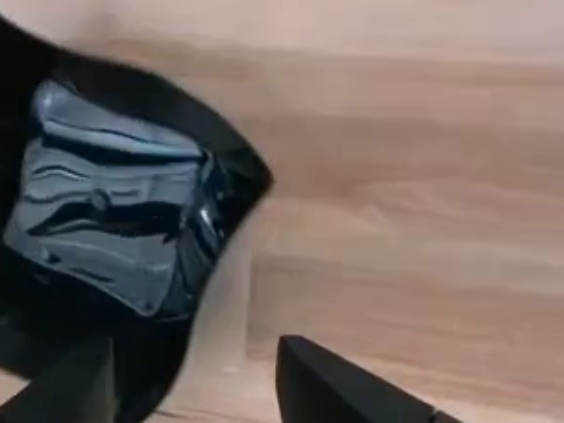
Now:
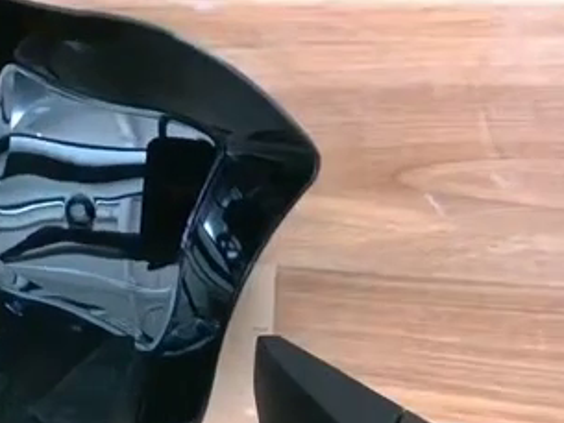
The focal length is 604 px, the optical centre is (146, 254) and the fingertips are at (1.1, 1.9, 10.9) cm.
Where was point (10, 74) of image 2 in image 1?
[45, 87]
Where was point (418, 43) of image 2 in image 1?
[369, 85]
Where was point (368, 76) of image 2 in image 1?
[329, 108]
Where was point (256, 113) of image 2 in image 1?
[228, 138]
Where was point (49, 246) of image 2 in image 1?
[70, 223]
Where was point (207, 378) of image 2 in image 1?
[186, 339]
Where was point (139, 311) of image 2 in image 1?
[143, 284]
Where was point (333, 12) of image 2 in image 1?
[302, 56]
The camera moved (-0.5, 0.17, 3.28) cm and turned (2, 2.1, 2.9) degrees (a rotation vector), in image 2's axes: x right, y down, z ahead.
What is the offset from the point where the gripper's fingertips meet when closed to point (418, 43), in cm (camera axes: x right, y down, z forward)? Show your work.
In image 1: (369, 85)
Lens distortion: small
Without the rotation = (369, 85) rotated by (-2, -2.1, -2.9) degrees = (334, 99)
Parallax in x = 334 - 418 = -84 px
Pixels from centre = 334 - 146 = 188 px
Depth = (focal length * move right - pixels from centre * move ahead) / parallax = (604 * (-0.5) - 188 * 3.28) / (-84) = (-302 - 616.64) / (-84) = -918.64 / (-84) = 10.9 cm
Right of the camera = (x - centre x) * depth / focal length = (418 - 146) * 10.9 / 604 = 4.9 cm
Down from the camera = (y - centre y) * depth / focal length = (43 - 254) * 10.9 / 604 = -3.8 cm
Offset = (right, down, depth) - fingertips = (4.9, -3.8, 10.9) - (1.1, 1.9, 10.9) = (3.8, -5.7, 0.0) cm
Would the fingertips close on that exact spot? no
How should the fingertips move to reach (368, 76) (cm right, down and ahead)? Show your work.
In image 1: (329, 108)
Lens distortion: small
Without the rotation = (329, 108) rotated by (-2, -2.1, -2.9) degrees = (297, 123)
Parallax in x = 297 - 368 = -71 px
Pixels from centre = 297 - 146 = 151 px
Depth = (focal length * move right - pixels from centre * move ahead) / parallax = (604 * (-0.5) - 151 * 3.28) / (-71) = (-302 - 495.28) / (-71) = -797.28 / (-71) = 11.2 cm
Right of the camera = (x - centre x) * depth / focal length = (368 - 146) * 11.2 / 604 = 4.1 cm
Down from the camera = (y - centre y) * depth / focal length = (76 - 254) * 11.2 / 604 = -3.3 cm
Offset = (right, down, depth) - fingertips = (4.1, -3.3, 11.2) - (1.1, 1.9, 10.9) = (3.0, -5.2, 0.3) cm
Would the fingertips close on that exact spot? no
